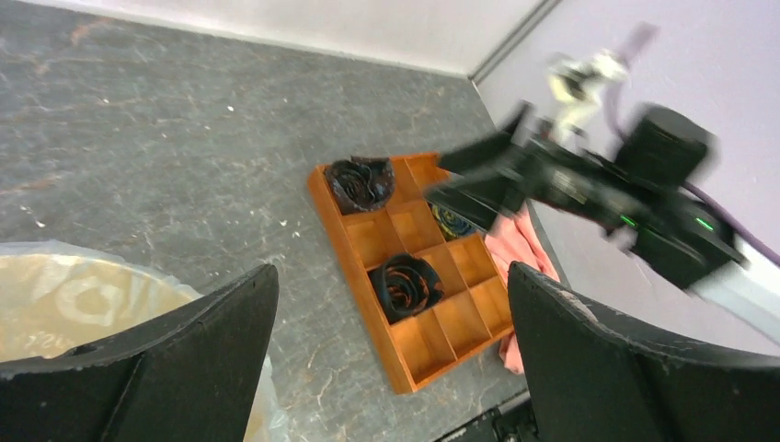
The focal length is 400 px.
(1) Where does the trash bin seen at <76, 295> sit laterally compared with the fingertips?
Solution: left: 18.9 centimetres
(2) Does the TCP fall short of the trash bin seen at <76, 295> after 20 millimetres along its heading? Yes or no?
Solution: yes
